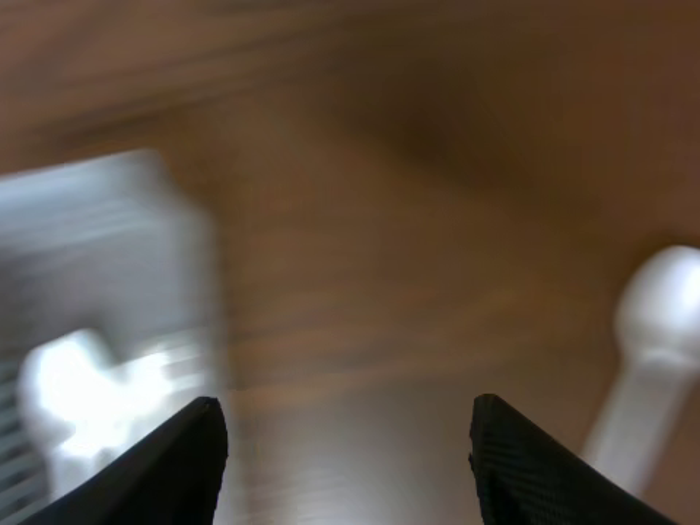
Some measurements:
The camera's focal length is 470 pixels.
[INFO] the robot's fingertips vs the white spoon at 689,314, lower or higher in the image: lower
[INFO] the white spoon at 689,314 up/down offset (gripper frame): down 6 cm
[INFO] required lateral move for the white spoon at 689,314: right
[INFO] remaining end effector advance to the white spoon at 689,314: 15 cm
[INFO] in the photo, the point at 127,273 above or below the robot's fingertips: above
